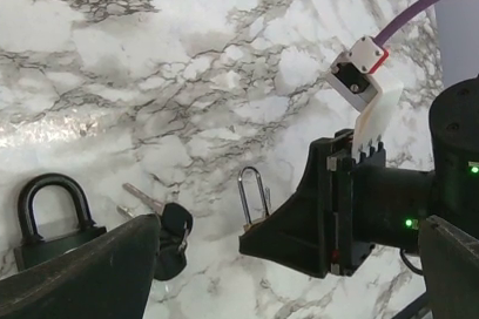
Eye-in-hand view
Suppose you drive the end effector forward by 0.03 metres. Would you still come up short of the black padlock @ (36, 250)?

yes

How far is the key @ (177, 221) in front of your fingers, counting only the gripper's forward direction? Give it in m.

about 0.118 metres

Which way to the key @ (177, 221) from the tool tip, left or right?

left

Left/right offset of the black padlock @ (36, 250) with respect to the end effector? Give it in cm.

left by 15.4 centimetres

